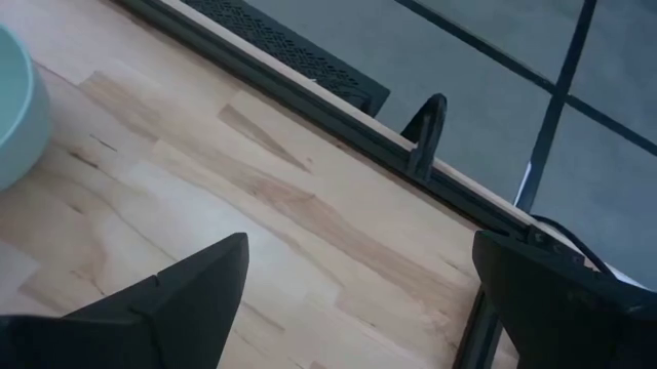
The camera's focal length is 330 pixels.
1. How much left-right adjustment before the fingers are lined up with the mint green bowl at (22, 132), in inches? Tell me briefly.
Approximately 8.3 inches left.
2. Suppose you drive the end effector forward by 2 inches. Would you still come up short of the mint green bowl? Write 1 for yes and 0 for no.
1
